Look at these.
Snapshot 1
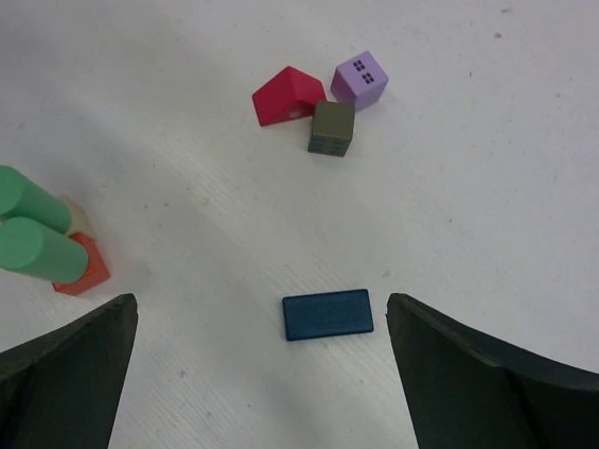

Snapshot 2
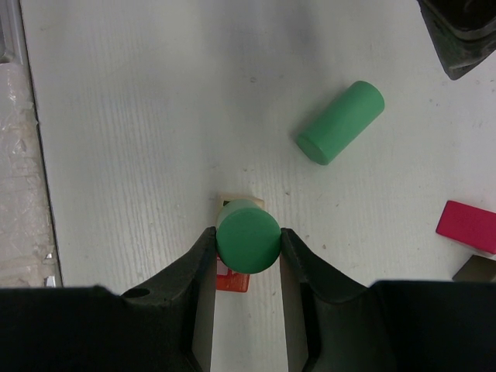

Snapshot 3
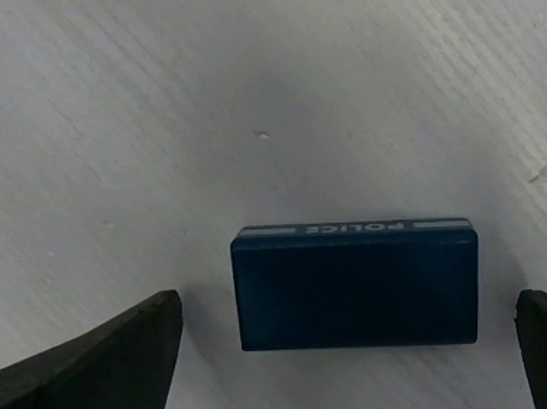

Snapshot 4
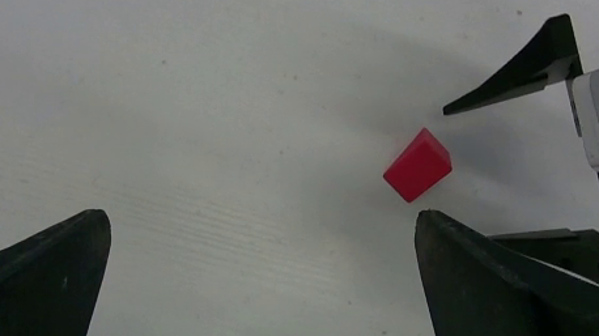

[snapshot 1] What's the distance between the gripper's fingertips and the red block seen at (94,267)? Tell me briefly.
Distance is 17.0 cm.
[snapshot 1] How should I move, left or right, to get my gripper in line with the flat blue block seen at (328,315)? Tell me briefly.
From what I can see, right.
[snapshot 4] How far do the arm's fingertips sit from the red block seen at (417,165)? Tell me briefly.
Something like 24.7 cm.
